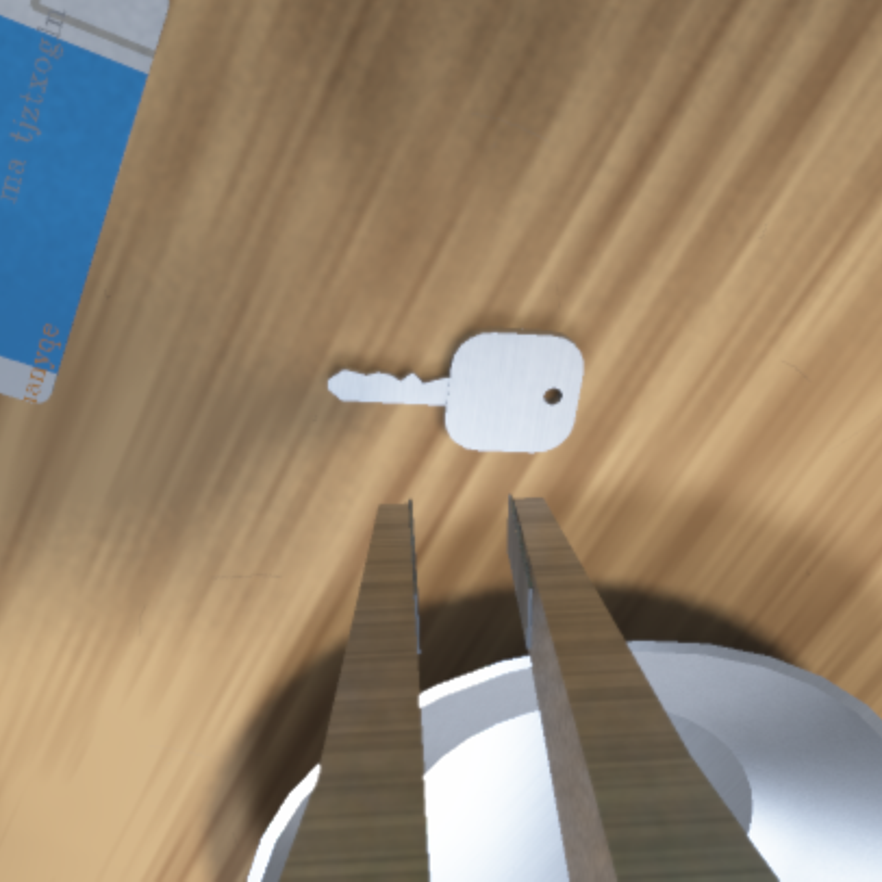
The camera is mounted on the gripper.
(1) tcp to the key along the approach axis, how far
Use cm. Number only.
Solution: 4.5
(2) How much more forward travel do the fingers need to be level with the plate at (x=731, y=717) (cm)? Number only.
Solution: 4.2
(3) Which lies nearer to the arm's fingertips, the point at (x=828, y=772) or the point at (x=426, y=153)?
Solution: point at (x=426, y=153)
